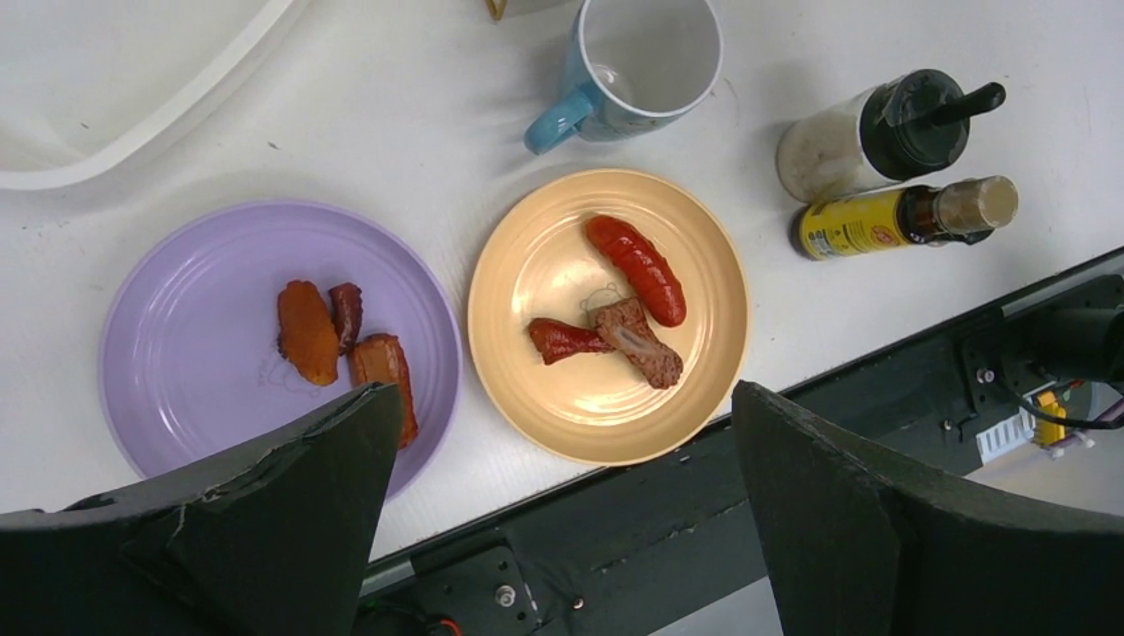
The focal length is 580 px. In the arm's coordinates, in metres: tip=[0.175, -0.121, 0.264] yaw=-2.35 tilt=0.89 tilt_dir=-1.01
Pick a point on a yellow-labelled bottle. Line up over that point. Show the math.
Yellow-labelled bottle: at (919, 215)
Going straight down, the gripper lands at: (475, 345)
Offset right in the picture ≈ 0.252 m
Offset up in the picture ≈ 0.080 m
Picture right, in the arm's axes = (cos(yaw), sin(yaw)) = (cos(-2.35), sin(-2.35)) = (-0.703, -0.711)
Picture up, in the arm's axes = (-sin(yaw), cos(yaw)) = (0.711, -0.703)
Move = offset right × picture right + offset up × picture up = 0.252 × (-0.703, -0.711) + 0.080 × (0.711, -0.703) = (-0.120, -0.235) m
Goal = tip + move = (0.175, -0.121) + (-0.120, -0.235) = (0.055, -0.356) m
Distance to move = √((-0.120)² + (-0.235)²) = 0.264 m
Already lined up (within 0.02 m)? 0.264 ≥ 0.02, so no
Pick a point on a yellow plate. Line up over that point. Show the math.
Yellow plate: at (583, 404)
Going straight down, the gripper lands at: (475, 345)
Offset right in the picture ≈ 0.076 m
Offset up in the picture ≈ -0.043 m
Picture right, in the arm's axes = (cos(yaw), sin(yaw)) = (cos(-2.35), sin(-2.35)) = (-0.703, -0.711)
Picture up, in the arm's axes = (-sin(yaw), cos(yaw)) = (0.711, -0.703)
Move = offset right × picture right + offset up × picture up = 0.076 × (-0.703, -0.711) + (-0.043) × (0.711, -0.703) = (-0.084, -0.024) m
Goal = tip + move = (0.175, -0.121) + (-0.084, -0.024) = (0.091, -0.145) m
Distance to move = √((-0.084)² + (-0.024)²) = 0.087 m
Already lined up (within 0.02 m)? 0.087 ≥ 0.02, so no
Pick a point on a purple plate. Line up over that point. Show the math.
Purple plate: at (200, 384)
Going straight down, the gripper lands at: (475, 345)
Offset right in the picture ≈ -0.162 m
Offset up in the picture ≈ -0.022 m
Picture right, in the arm's axes = (cos(yaw), sin(yaw)) = (cos(-2.35), sin(-2.35)) = (-0.703, -0.711)
Picture up, in the arm's axes = (-sin(yaw), cos(yaw)) = (0.711, -0.703)
Move = offset right × picture right + offset up × picture up = -0.162 × (-0.703, -0.711) + (-0.022) × (0.711, -0.703) = (0.098, 0.131) m
Goal = tip + move = (0.175, -0.121) + (0.098, 0.131) = (0.273, 0.010) m
Distance to move = √(0.098² + 0.131²) = 0.164 m
Already lined up (within 0.02 m)? 0.164 ≥ 0.02, so no
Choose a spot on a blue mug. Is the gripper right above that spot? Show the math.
Blue mug: at (646, 43)
Going straight down, the gripper lands at: (475, 345)
Offset right in the picture ≈ 0.102 m
Offset up in the picture ≈ 0.189 m
Picture right, in the arm's axes = (cos(yaw), sin(yaw)) = (cos(-2.35), sin(-2.35)) = (-0.703, -0.711)
Picture up, in the arm's axes = (-sin(yaw), cos(yaw)) = (0.711, -0.703)
Move = offset right × picture right + offset up × picture up = 0.102 × (-0.703, -0.711) + 0.189 × (0.711, -0.703) = (0.063, -0.205) m
Goal = tip + move = (0.175, -0.121) + (0.063, -0.205) = (0.238, -0.326) m
Distance to move = √(0.063² + (-0.205)²) = 0.214 m
Lined up (within 0.02 m)? 0.214 ≥ 0.02, so no
